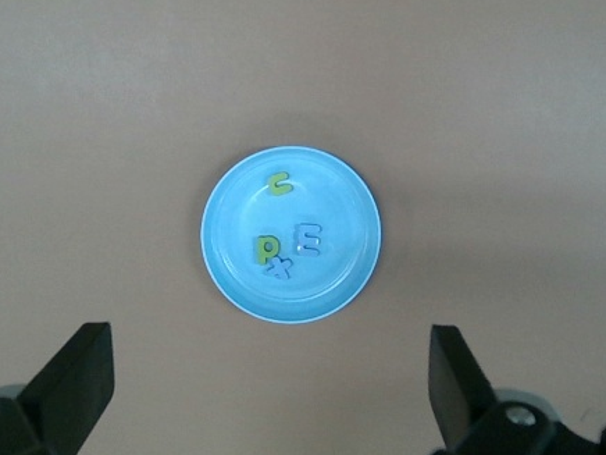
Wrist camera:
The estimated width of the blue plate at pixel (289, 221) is 7.8 inches.
